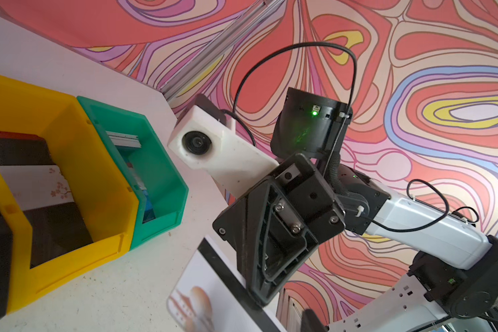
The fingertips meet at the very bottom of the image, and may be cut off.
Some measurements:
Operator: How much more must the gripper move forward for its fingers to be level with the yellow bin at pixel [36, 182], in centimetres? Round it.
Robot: Approximately 16 cm.
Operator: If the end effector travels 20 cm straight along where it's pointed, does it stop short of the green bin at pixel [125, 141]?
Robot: yes
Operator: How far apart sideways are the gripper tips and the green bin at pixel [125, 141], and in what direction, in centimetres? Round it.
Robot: That's 21 cm to the left.
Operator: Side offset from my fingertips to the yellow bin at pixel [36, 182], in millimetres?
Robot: I'd say 241 mm to the left.
